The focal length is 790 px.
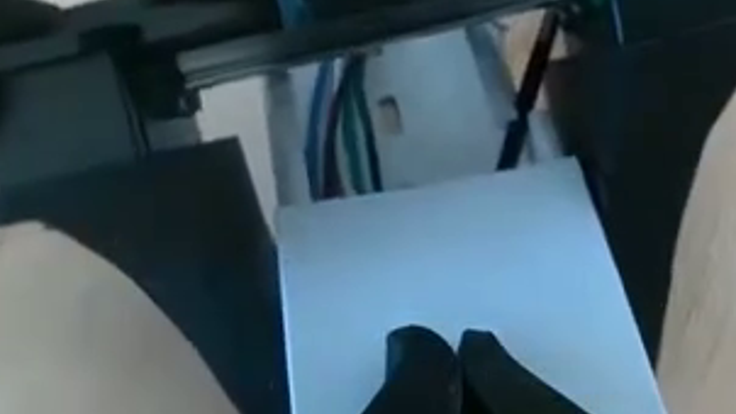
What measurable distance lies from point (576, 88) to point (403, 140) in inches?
1.11

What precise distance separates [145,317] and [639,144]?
0.09m

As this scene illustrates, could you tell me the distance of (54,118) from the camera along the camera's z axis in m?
0.09

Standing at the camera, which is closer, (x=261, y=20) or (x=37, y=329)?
(x=261, y=20)

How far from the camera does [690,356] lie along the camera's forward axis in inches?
5.25

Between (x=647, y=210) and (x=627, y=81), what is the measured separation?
2.1cm

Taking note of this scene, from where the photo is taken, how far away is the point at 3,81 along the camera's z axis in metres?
0.09

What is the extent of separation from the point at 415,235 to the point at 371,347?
19mm

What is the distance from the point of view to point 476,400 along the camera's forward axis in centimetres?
8.5

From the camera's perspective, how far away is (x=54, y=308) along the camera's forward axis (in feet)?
0.50

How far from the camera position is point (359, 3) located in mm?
97

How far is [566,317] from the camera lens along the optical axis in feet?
0.36

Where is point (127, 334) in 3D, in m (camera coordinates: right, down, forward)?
(-0.045, 0.024, 0.148)

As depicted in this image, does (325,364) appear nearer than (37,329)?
Yes

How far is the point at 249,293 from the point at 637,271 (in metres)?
0.06

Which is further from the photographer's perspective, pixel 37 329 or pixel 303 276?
pixel 37 329

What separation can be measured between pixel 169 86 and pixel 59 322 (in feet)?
0.24

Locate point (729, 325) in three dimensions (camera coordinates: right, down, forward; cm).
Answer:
(6.3, 2.1, 13.6)

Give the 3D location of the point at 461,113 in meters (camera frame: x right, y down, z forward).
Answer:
(0.015, -0.015, 0.131)

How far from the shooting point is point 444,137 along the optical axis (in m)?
0.13

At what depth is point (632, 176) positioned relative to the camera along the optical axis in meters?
0.12
